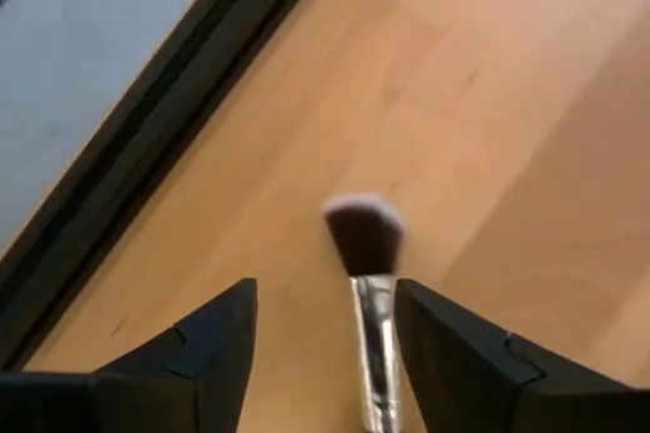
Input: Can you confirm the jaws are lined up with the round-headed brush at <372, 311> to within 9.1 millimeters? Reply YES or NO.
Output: NO
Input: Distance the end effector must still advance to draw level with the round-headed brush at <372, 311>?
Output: 0.5 inches in the pointing direction.
